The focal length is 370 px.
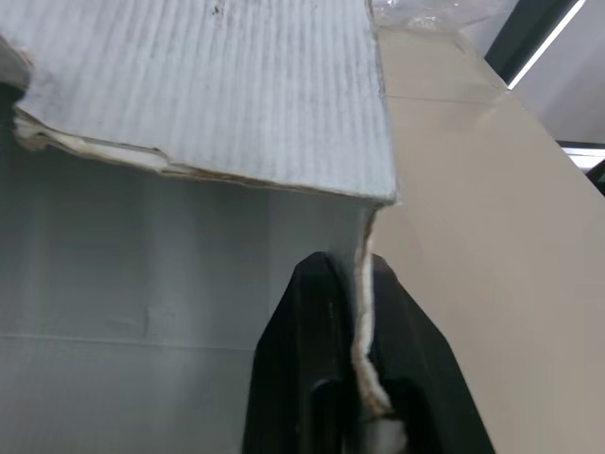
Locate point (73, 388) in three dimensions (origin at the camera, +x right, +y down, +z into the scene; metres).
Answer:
(-0.065, 0.044, 0.104)

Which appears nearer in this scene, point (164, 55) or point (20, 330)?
point (164, 55)

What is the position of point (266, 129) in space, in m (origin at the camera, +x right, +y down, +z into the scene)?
(-0.006, -0.016, 0.058)

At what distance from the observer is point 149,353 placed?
109 millimetres

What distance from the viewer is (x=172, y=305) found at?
11.6 cm

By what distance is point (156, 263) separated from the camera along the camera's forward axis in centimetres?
12.2

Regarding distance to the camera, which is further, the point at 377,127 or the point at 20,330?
the point at 20,330

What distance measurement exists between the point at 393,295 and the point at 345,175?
0.96 inches

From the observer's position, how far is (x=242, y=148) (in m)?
0.06

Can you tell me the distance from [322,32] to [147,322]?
0.305 ft

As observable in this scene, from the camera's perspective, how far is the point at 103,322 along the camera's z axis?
0.362ft

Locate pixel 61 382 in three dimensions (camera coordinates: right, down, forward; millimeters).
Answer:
(-69, 42, 104)

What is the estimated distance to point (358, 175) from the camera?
0.06 metres

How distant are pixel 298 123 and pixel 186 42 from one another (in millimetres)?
24

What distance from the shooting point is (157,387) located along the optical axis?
0.11 m

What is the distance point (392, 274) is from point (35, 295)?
109 millimetres

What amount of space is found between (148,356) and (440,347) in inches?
3.32

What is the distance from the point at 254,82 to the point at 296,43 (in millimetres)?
12

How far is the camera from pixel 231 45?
63 mm

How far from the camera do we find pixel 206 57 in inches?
2.40
